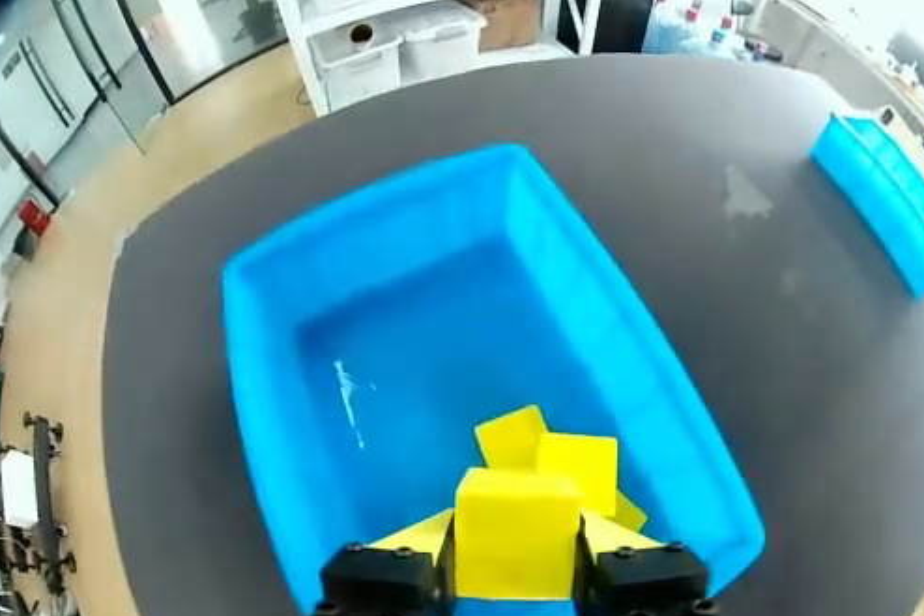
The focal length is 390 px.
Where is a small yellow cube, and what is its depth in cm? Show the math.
Pixel: (509, 437)
Opposite edges: (483, 452), (545, 431)
Span in pixels = √((545 - 483)² + (452 - 431)²) = 65 px
Physical span ≈ 2.9 cm
Depth = focal length · physical span / span in pixels = 390 · 2.9 / 65 = 17.4 cm
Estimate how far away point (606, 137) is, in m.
0.293
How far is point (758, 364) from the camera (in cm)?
22.5
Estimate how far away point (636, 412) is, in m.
0.179
